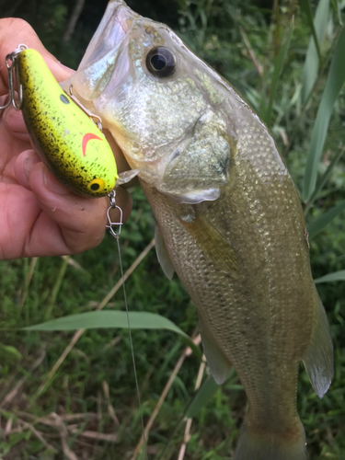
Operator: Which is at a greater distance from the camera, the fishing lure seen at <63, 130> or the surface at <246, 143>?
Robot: surface at <246, 143>
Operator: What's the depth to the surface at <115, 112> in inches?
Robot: 7.5
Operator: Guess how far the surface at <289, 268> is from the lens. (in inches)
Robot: 8.6
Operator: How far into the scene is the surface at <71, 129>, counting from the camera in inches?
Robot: 6.3
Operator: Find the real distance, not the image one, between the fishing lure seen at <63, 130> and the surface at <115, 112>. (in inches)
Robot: 1.5
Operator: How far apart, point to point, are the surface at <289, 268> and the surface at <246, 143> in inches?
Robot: 2.5
